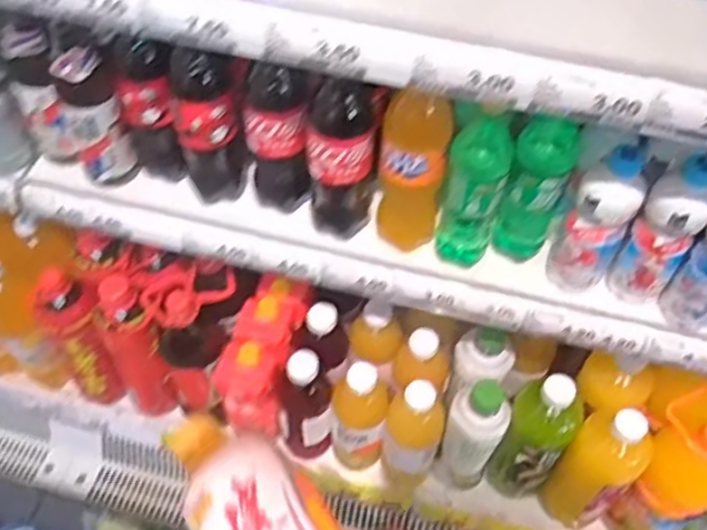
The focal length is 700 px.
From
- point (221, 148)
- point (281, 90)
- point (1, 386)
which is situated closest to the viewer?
point (281, 90)

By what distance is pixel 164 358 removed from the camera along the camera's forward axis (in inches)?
37.76

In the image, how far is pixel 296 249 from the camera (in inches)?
32.56

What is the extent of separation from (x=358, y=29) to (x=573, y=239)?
12.89 inches

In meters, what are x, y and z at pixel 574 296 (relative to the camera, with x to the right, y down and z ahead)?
(0.261, 0.037, 0.824)

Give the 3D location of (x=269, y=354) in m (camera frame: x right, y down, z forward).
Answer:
(-0.115, 0.124, 0.963)

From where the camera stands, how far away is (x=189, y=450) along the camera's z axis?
421 mm

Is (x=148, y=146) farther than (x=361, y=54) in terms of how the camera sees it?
Yes

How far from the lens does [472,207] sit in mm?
720

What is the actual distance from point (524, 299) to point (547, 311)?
29 mm

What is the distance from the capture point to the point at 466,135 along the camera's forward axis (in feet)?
2.326

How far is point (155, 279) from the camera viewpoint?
0.952 m

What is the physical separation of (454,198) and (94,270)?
53.0cm

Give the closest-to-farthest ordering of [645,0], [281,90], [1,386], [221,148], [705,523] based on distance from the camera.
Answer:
[645,0], [281,90], [221,148], [705,523], [1,386]

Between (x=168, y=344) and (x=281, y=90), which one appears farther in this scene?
(x=168, y=344)

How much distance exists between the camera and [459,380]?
3.259 ft

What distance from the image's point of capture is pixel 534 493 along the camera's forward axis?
3.428ft

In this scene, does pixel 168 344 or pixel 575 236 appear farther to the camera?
pixel 168 344

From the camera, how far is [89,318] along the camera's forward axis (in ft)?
3.064

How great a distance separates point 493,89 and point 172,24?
0.901 ft

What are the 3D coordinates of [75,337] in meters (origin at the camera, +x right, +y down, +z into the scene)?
(-0.393, 0.103, 0.987)

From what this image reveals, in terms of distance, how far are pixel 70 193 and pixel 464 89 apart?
1.787ft

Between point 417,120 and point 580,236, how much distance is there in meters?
0.207
